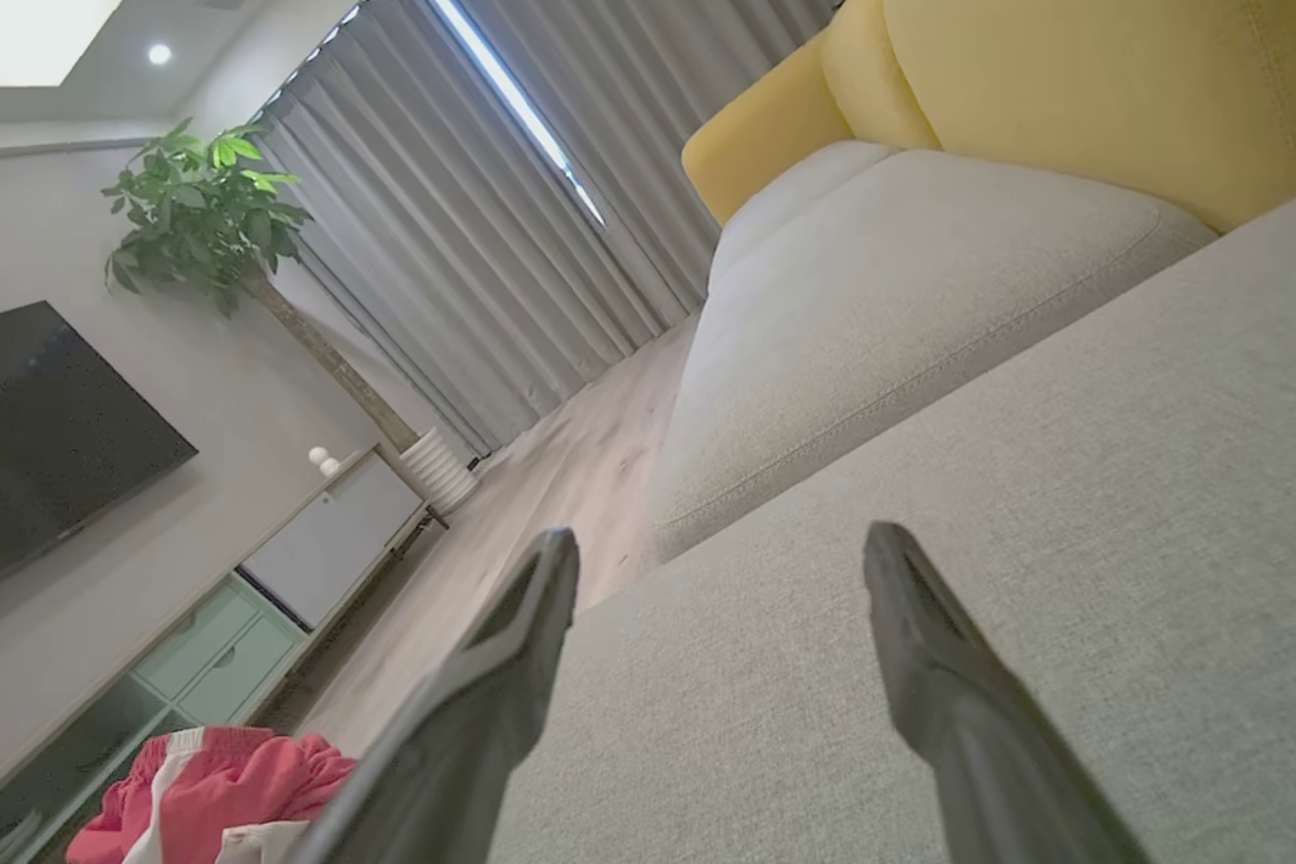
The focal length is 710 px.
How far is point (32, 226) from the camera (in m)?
2.546
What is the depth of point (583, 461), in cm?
260.2
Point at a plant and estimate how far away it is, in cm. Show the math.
Pixel: (208, 213)
Edges: (109, 281), (275, 171)
Size in pixels = sqrt((275 - 109)^2 + (281 - 171)^2) = 199 px
Real size: about 80.5 cm
Distance from the camera = focal length * real size / size in pixels = 710 * 80.5 / 199 = 287.2 cm
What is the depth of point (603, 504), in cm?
203.9
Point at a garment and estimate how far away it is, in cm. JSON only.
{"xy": [208, 815], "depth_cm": 37.8}
